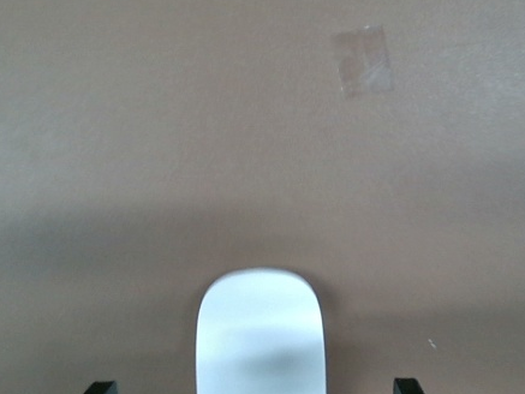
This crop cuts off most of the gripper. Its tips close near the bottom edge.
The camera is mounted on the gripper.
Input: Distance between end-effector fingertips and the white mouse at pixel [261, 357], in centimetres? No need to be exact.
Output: 4
